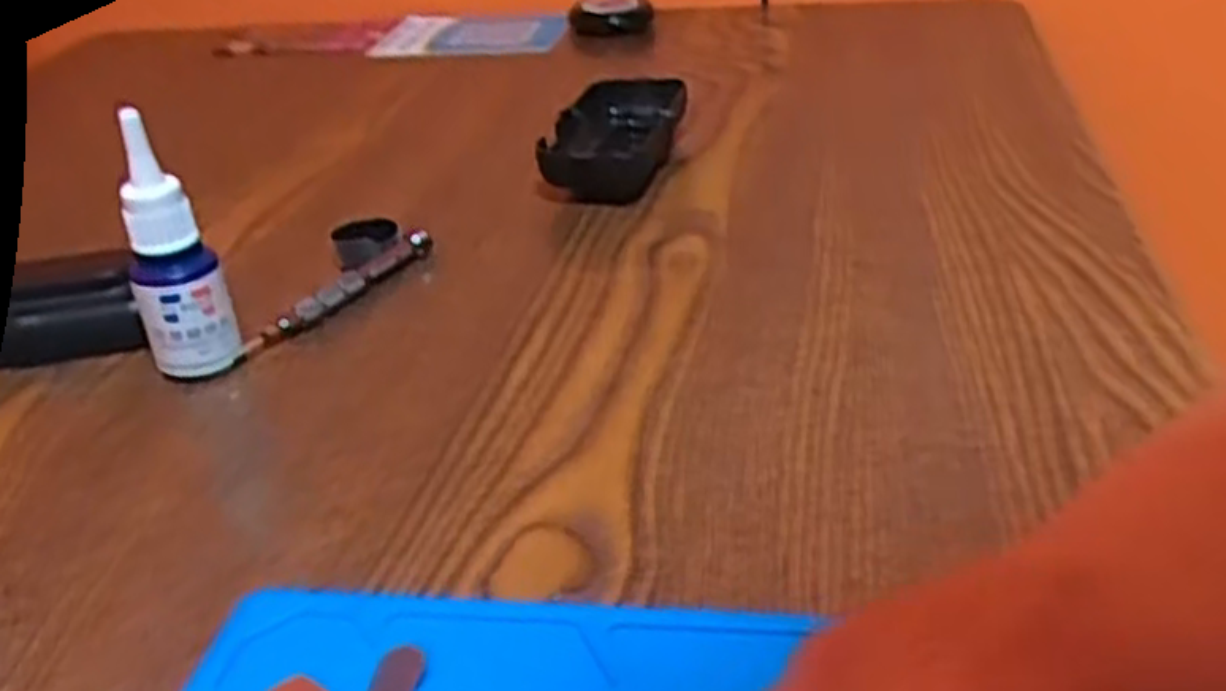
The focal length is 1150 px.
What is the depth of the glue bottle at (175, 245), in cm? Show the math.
Opposite edges: (120, 107), (209, 377)
Physical size across the view ≈ 9.9 cm
Apparent size = √((209 − 120)² + (377 − 107)²) = 284 px
Distance = focal length × physical size ÷ apparent size = 1150 × 9.9 ÷ 284 = 40.1 cm
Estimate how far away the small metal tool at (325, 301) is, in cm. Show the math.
Opposite edges: (240, 355), (430, 235)
Physical size across the view ≈ 9.0 cm
Apparent size = √((430 − 240)² + (355 − 235)²) = 225 px
Distance = focal length × physical size ÷ apparent size = 1150 × 9.0 ÷ 225 = 46.0 cm
